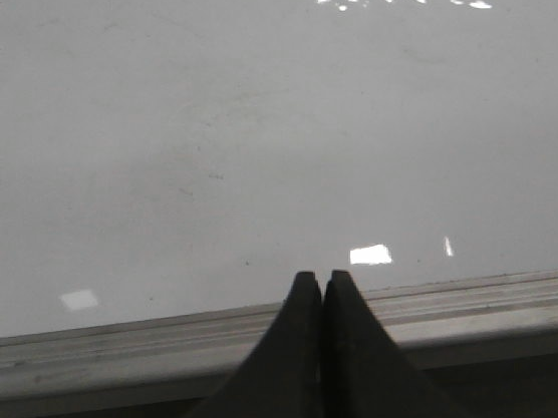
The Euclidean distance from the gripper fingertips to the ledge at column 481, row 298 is 3 in.
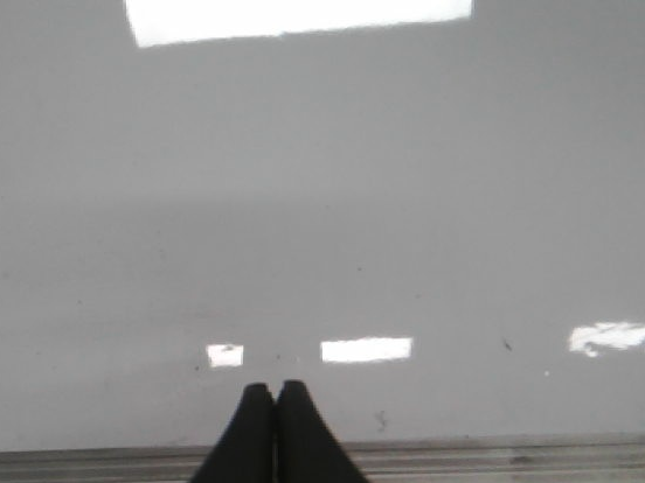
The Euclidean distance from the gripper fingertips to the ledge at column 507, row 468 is 3 in.
